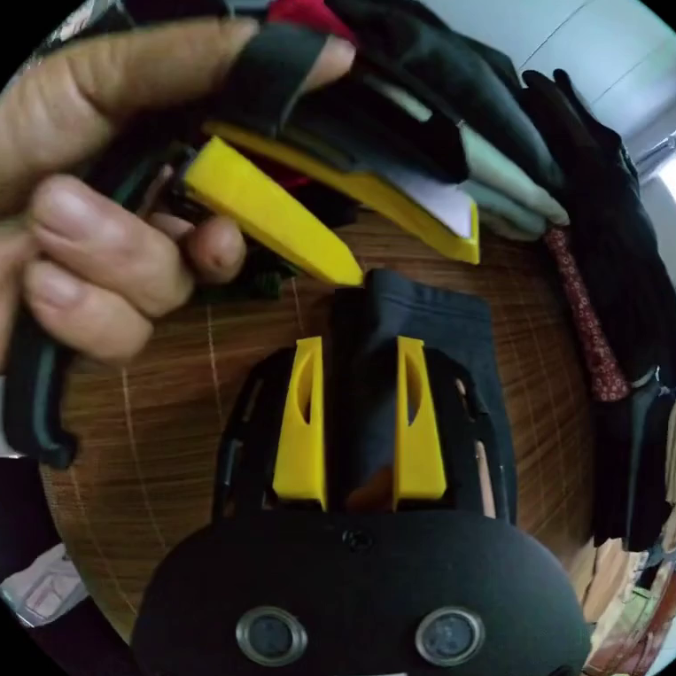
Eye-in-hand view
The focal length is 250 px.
<question>Which sits closer to the camera, the surface at column 573, row 376 or the surface at column 192, row 507, in this frame?
A. the surface at column 192, row 507 B. the surface at column 573, row 376</question>
<answer>A. the surface at column 192, row 507</answer>
<question>Say the depth of the surface at column 568, row 419.
A. 50 centimetres B. 95 centimetres C. 180 centimetres D. 26 centimetres</question>
<answer>D. 26 centimetres</answer>
<question>In three-dimensional space, how far apart are the surface at column 513, row 350 and the surface at column 192, row 507?
A. 156 centimetres B. 318 centimetres C. 38 centimetres D. 77 centimetres</question>
<answer>C. 38 centimetres</answer>
<question>camera distance: the surface at column 513, row 350 less than the surface at column 161, row 476?
A. No B. Yes</question>
<answer>A. No</answer>
<question>depth of the surface at column 508, row 345
A. 14 centimetres B. 52 centimetres C. 103 centimetres D. 27 centimetres</question>
<answer>D. 27 centimetres</answer>
<question>The surface at column 579, row 415 is how far from the camera?
A. 27 centimetres B. 41 centimetres C. 62 centimetres</question>
<answer>A. 27 centimetres</answer>
<question>Determine the distance from the surface at column 568, row 419 to the surface at column 161, row 476.
A. 51 centimetres B. 29 centimetres</question>
<answer>A. 51 centimetres</answer>
